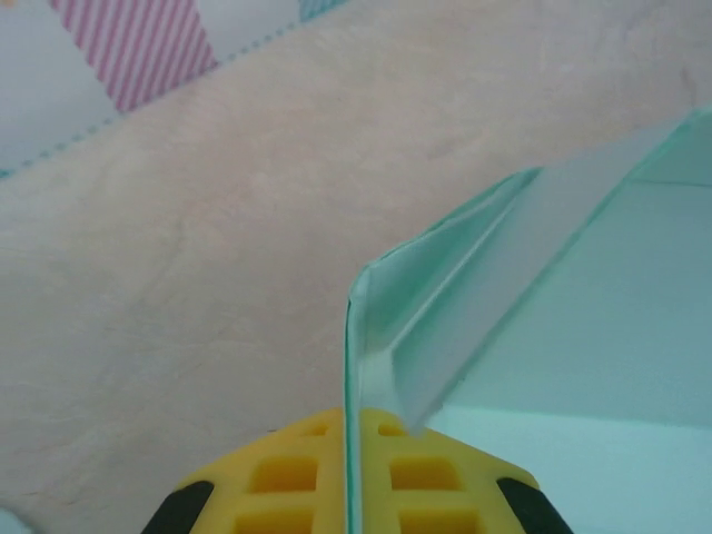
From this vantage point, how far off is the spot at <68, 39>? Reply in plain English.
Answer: The spot at <68, 39> lies at roughly 27.8 centimeters from the camera.
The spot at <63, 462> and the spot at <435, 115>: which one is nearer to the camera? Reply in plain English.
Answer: Of the two, the spot at <63, 462> and the spot at <435, 115>, the one nearest the camera is the spot at <63, 462>.
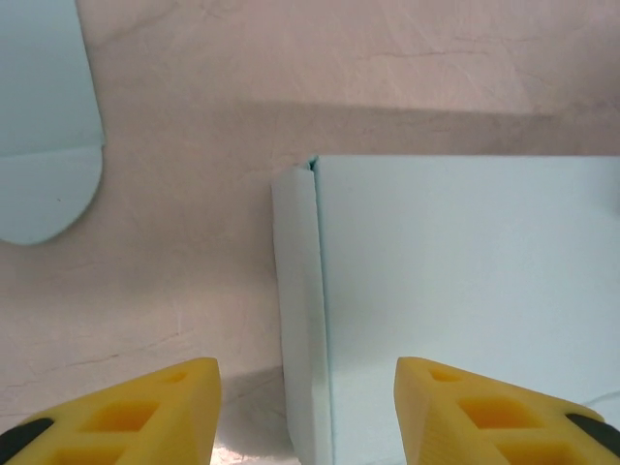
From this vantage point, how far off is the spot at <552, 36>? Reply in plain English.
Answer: The spot at <552, 36> lies at roughly 20.2 centimeters from the camera.
